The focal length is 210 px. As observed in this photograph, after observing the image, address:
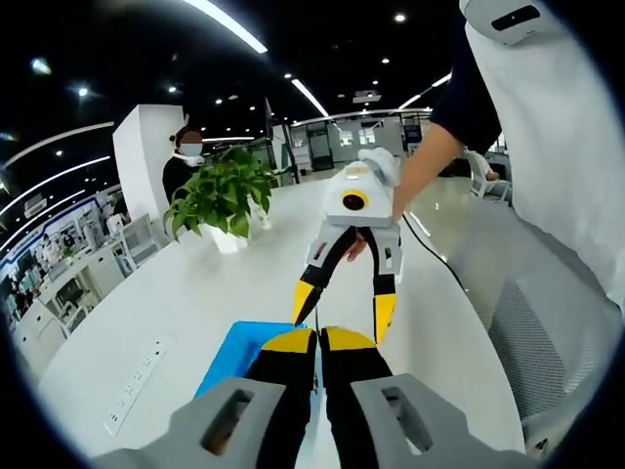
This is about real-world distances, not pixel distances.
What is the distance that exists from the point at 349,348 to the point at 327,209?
0.166 m

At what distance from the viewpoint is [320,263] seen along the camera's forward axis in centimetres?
22.9

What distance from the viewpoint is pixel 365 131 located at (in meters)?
5.309

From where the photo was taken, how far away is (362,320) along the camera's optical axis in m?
0.314

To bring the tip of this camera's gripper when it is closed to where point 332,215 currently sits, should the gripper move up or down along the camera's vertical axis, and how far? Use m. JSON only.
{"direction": "up", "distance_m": 0.081}

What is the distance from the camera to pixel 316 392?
210mm

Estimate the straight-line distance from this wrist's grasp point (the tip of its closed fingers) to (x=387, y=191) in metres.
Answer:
0.154

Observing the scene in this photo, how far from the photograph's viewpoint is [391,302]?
18.2 cm

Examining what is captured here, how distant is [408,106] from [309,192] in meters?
5.863

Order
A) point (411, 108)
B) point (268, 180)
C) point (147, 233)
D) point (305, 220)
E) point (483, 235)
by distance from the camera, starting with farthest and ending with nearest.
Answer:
point (411, 108)
point (147, 233)
point (305, 220)
point (268, 180)
point (483, 235)

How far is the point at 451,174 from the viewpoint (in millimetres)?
4375

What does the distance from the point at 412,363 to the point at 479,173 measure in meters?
2.371

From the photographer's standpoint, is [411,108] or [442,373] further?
[411,108]

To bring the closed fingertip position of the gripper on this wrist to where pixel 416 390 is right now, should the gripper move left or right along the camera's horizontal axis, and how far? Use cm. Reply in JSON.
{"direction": "right", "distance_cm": 2.8}

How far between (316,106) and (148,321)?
5.810 metres

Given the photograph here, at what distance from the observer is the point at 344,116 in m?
5.194

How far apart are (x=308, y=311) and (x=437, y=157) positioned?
0.970 ft

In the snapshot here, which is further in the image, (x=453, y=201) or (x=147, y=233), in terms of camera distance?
(x=453, y=201)

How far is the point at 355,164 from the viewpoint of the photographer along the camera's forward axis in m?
0.212

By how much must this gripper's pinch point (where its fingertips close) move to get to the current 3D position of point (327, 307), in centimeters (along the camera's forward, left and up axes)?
(24.7, -1.6, -7.3)

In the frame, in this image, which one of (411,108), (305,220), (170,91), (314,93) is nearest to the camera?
(305,220)

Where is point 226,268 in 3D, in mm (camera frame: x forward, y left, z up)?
(574, 273, -99)

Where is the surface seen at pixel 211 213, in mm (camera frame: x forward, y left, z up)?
(533, 300, 62)

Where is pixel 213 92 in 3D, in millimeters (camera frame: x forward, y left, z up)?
(2837, 1947, 2695)

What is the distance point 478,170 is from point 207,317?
2.582 m

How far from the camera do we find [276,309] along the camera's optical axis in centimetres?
38.1
